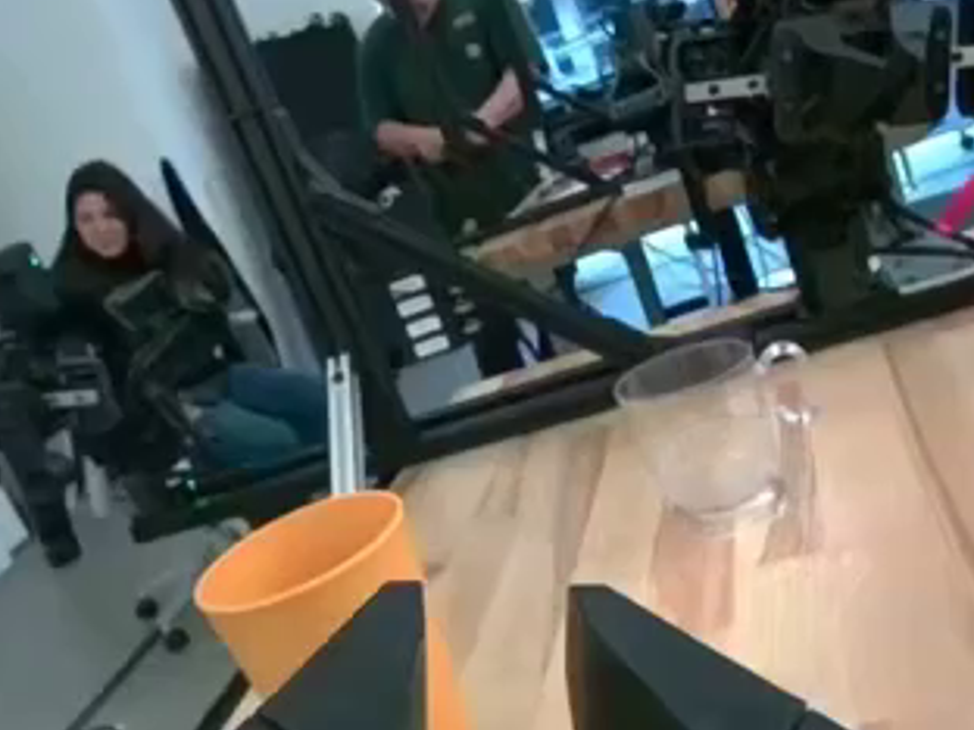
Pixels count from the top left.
Prompt: How wide should I open the fingers to get around the cup located at (694, 397)? In cm, please.
Response: 7.1 centimeters

Prompt: Looking at this picture, how long is the cup located at (694, 397)? In cm, please.
Response: 10.5 centimeters

Prompt: Estimate depth: the cup located at (694, 397). In cm, please.
Response: 53.0 centimeters

